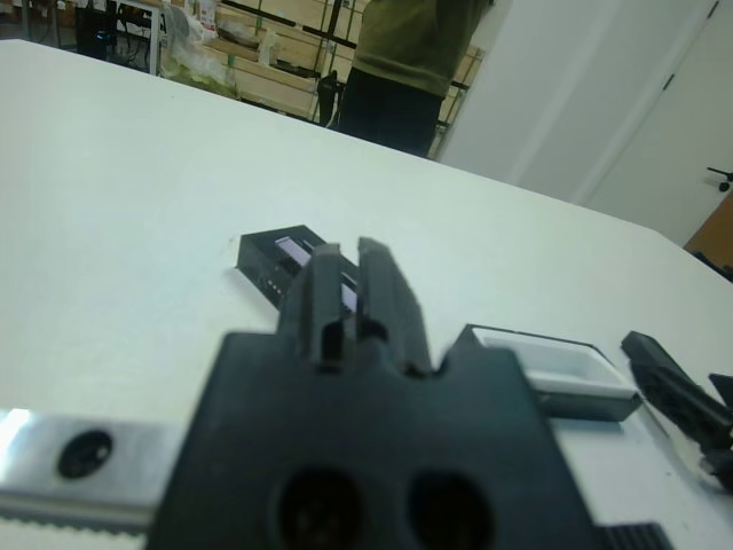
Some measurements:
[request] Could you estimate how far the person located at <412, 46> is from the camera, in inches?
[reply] 37.3 inches
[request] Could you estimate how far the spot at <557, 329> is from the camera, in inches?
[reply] 11.5 inches
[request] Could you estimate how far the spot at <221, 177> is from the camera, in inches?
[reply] 13.4 inches
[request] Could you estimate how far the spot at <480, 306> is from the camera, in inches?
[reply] 11.2 inches
